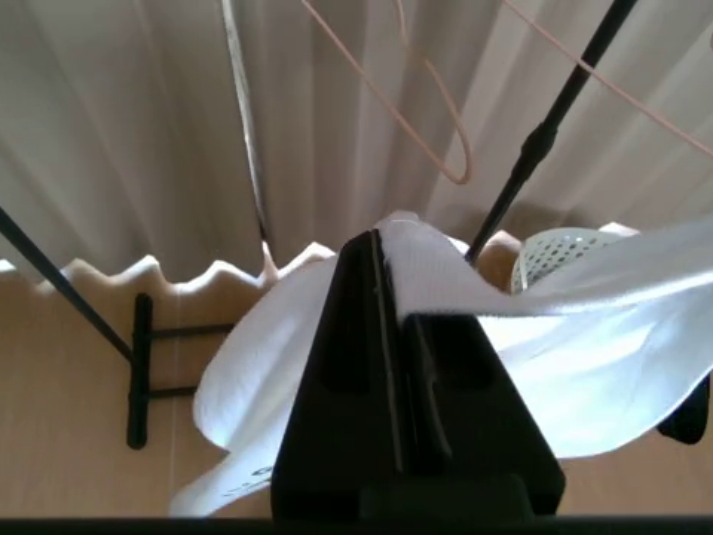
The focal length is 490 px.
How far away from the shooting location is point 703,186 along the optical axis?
133.3 centimetres

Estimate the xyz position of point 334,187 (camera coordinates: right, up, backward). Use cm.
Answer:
(-5.0, 18.8, -115.1)

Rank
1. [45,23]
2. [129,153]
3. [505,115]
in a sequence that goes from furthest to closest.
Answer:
[505,115] → [129,153] → [45,23]

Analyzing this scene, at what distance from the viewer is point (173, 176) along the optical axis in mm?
1026

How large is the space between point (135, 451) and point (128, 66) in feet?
2.939

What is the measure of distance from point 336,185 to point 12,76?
24.95 inches

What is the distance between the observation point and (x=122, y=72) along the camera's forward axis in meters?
0.778

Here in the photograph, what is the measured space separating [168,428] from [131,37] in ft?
2.973

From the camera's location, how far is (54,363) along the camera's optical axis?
1.273 metres

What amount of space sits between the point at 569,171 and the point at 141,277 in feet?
3.920

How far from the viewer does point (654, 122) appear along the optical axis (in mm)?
1052

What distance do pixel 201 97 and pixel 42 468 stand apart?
3.168 ft

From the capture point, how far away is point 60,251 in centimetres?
125.1

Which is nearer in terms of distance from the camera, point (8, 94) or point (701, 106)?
point (8, 94)

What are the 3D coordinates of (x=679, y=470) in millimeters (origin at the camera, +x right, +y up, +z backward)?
(847, -532, -1273)

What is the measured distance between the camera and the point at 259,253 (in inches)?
51.35

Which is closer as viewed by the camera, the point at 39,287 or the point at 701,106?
the point at 701,106

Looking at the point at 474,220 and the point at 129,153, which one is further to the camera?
the point at 474,220

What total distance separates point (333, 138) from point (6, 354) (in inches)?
41.19

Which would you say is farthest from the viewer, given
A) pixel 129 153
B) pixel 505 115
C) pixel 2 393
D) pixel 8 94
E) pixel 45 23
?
pixel 2 393

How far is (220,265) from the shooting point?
4.719ft

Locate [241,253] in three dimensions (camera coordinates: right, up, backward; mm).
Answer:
(-310, 39, -1315)

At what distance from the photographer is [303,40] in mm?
805
